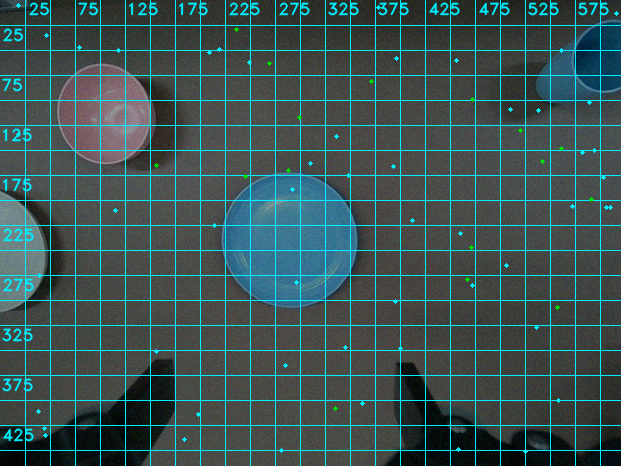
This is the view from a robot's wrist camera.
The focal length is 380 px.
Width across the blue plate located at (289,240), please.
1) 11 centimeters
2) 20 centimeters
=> 2
